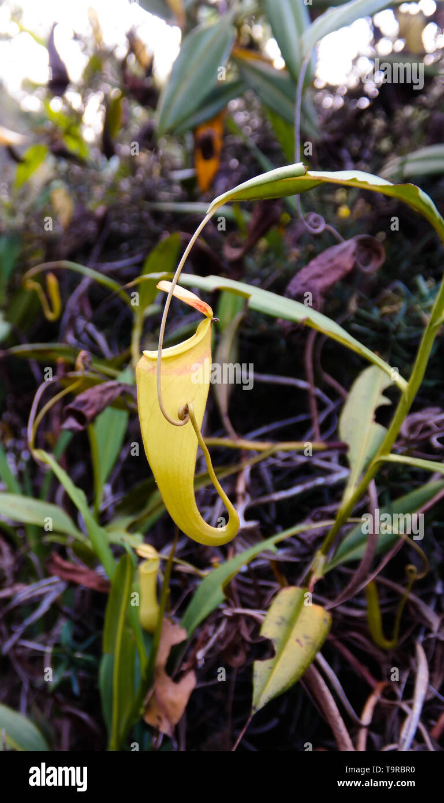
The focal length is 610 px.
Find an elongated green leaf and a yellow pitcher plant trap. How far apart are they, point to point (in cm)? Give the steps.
Elongated green leaf: pixel (287, 312), depth ≈ 34.2 cm
Yellow pitcher plant trap: pixel (181, 423), depth ≈ 25.5 cm
Difference in the image plane ≈ 7.9 cm
Depth difference = 34.2 − 25.5 = 8.7 cm
Distance = √(difference in the image plane² + depth difference²) = √(7.9² + 8.7²) = 11.8 cm
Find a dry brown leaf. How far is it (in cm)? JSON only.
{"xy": [166, 687], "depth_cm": 36.1}
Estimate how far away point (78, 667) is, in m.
0.44
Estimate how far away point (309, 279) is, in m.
0.37
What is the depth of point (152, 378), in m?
0.27
